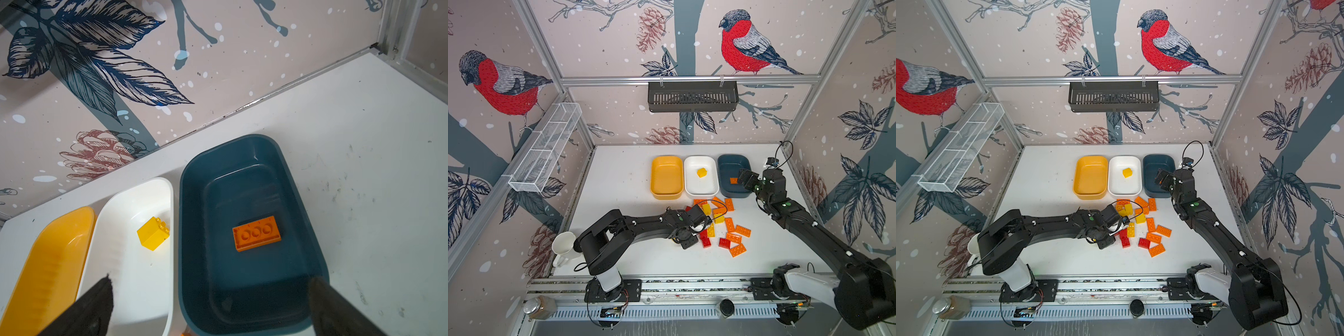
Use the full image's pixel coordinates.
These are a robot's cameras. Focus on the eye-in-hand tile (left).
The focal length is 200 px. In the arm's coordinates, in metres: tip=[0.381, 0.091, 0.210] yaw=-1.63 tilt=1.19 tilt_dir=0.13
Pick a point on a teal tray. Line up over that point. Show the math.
Teal tray: at (192, 214)
Where the gripper would land: (278, 322)
Error right in the picture: about -0.102 m
Error up in the picture: about 0.133 m
Picture right, in the arm's axes = (cos(yaw), sin(yaw)) = (cos(-1.63), sin(-1.63)) = (-0.059, -0.998)
Picture up, in the arm's axes = (-sin(yaw), cos(yaw)) = (0.998, -0.059)
Move = error right * picture right + error up * picture up = -0.102 * (-0.059, -0.998) + 0.133 * (0.998, -0.059) = (0.139, 0.094) m
Target = tip + move = (0.381, 0.091) + (0.139, 0.094) = (0.520, 0.185) m
Distance to move = sqrt(0.139^2 + 0.094^2) = 0.168 m
Lined up to begin with (within 0.02 m)? 0.168 >= 0.02, so no
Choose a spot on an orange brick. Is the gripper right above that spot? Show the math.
Orange brick: at (255, 233)
Where the gripper would land: (278, 322)
Error right in the picture: about -0.010 m
Error up in the picture: about 0.099 m
Picture right, in the arm's axes = (cos(yaw), sin(yaw)) = (cos(-1.63), sin(-1.63)) = (-0.059, -0.998)
Picture up, in the arm's axes = (-sin(yaw), cos(yaw)) = (0.998, -0.059)
Move = error right * picture right + error up * picture up = -0.010 * (-0.059, -0.998) + 0.099 * (0.998, -0.059) = (0.099, 0.004) m
Target = tip + move = (0.381, 0.091) + (0.099, 0.004) = (0.480, 0.095) m
Distance to move = sqrt(0.099^2 + 0.004^2) = 0.099 m
Lined up (within 0.02 m)? 0.099 >= 0.02, so no
